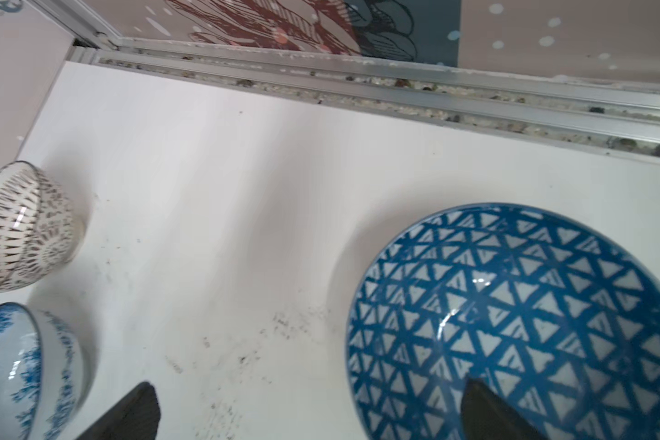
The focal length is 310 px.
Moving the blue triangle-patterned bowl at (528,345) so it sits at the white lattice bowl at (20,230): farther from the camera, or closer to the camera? farther
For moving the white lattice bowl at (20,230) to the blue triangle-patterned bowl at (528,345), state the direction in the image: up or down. down
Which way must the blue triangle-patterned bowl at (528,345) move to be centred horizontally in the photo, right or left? left
